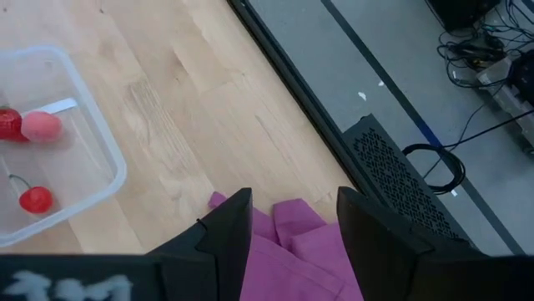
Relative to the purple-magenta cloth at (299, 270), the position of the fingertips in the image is higher.
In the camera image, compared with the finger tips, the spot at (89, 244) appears lower.
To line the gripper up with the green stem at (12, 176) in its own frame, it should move 10.5 in to the left and 2.3 in down.
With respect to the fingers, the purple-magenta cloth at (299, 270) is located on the right.
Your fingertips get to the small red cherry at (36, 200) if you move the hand 8.9 in to the left, 2.9 in down and 4.8 in forward.
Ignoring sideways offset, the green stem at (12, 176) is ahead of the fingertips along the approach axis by 5.7 in.
